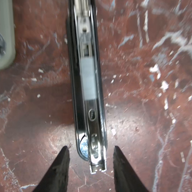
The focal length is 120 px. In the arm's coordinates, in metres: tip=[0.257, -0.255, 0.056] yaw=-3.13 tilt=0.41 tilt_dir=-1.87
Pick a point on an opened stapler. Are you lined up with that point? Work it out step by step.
Opened stapler: at (87, 90)
Spot straight below the gripper: (87, 144)
Offset right in the image: about 0.002 m
Offset up in the image: about 0.045 m
Image right, in the arm's axes = (cos(yaw), sin(yaw)) = (cos(-3.13), sin(-3.13)) = (-1.000, -0.012)
Image up, in the arm's axes = (-sin(yaw), cos(yaw)) = (0.012, -1.000)
Move = offset right * image right + offset up * image up = 0.002 * (-1.000, -0.012) + 0.045 * (0.012, -1.000) = (-0.001, -0.045) m
New position = tip + move = (0.257, -0.255) + (-0.001, -0.045) = (0.256, -0.300) m
Distance to move = sqrt((-0.001)^2 + (-0.045)^2) = 0.045 m
Lined up (within 0.02 m)? 0.045 >= 0.02, so no
